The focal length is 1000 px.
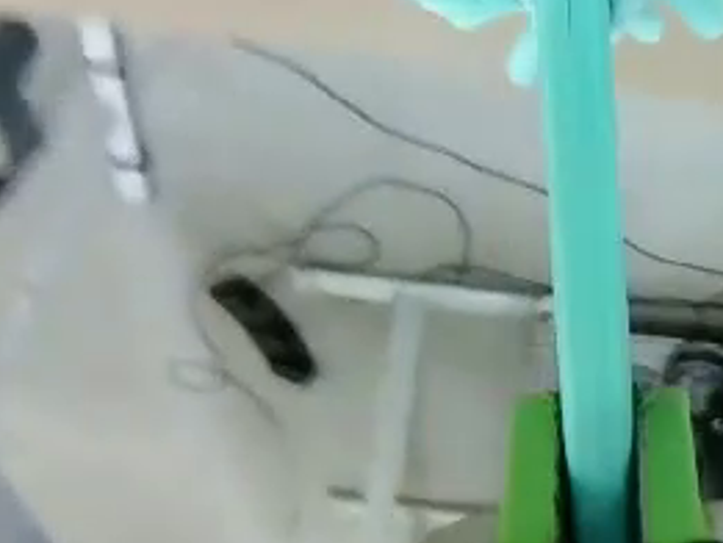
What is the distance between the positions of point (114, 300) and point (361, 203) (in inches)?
28.75

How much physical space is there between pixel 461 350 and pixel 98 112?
868 millimetres

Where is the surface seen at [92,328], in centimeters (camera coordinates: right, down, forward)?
(-65.3, 14.4, 239.4)

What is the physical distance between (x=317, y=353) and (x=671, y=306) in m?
0.81

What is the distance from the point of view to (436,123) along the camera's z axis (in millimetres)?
1687

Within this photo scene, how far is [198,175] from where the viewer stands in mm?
1909

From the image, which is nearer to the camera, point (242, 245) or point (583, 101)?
point (583, 101)

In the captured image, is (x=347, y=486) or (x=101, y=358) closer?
(x=101, y=358)

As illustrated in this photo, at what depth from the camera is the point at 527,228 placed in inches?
72.35

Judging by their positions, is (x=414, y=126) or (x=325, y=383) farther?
(x=325, y=383)

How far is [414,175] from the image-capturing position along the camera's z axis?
1.80 metres

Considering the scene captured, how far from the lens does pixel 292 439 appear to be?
2606 millimetres

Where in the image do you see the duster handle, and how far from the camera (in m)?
(588, 225), 0.128 m

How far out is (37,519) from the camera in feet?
11.42

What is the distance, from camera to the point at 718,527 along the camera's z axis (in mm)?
118

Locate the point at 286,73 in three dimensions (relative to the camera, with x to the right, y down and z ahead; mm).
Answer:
(-130, -328, 1669)

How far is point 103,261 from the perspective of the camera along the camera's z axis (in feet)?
7.14
